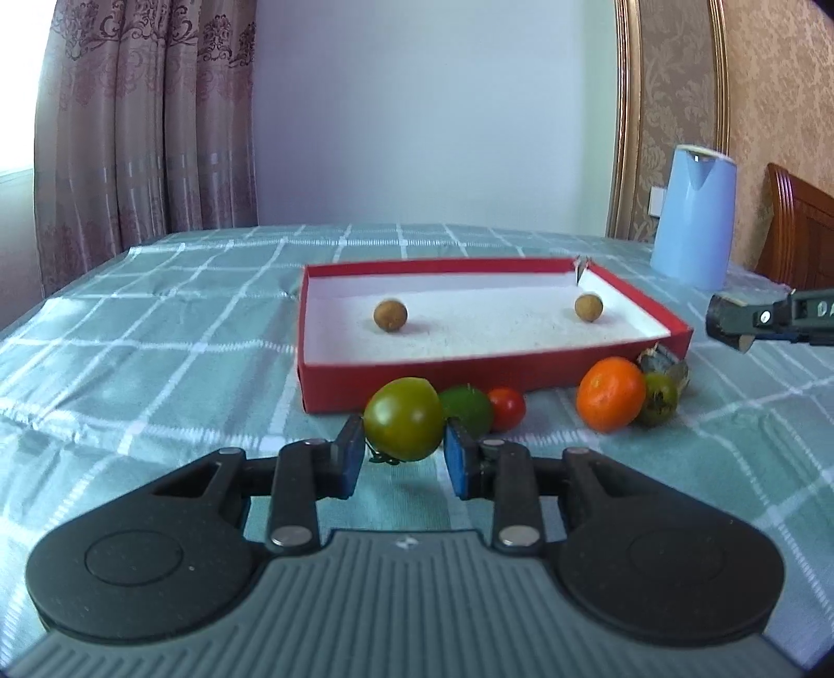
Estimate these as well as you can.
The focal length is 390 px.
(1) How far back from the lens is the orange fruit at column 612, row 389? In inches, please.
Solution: 7.8 in from the camera.
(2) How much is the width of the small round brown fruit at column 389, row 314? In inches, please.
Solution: About 1.0 in across.
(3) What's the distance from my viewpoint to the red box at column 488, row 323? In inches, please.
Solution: Roughly 13.2 in from the viewpoint.
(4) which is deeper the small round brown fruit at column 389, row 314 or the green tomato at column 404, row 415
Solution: The small round brown fruit lies farther out.
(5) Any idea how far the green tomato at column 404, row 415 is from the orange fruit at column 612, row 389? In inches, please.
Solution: 5.2 in
